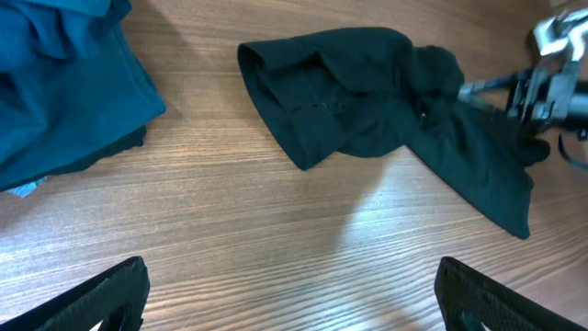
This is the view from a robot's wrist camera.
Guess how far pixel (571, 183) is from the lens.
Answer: About 672 millimetres.
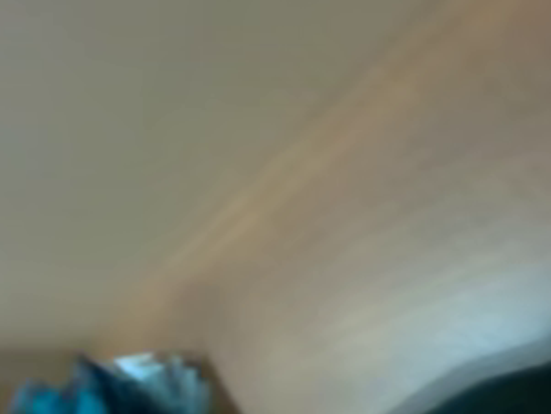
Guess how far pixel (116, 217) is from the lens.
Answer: About 568 millimetres.
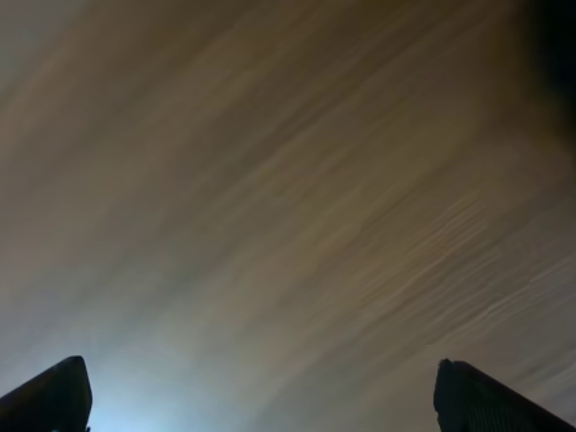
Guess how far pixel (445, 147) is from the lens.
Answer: About 292 millimetres.
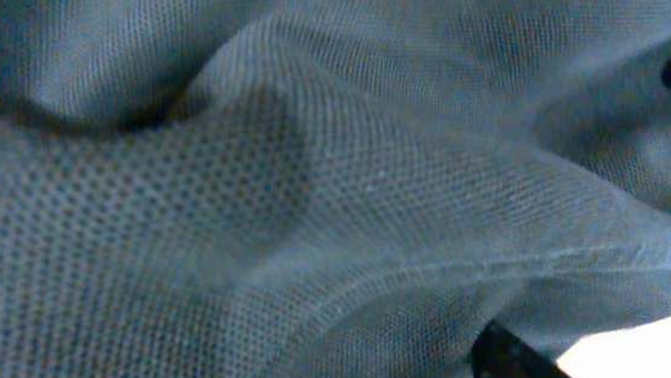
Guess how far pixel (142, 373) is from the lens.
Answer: About 57 millimetres.
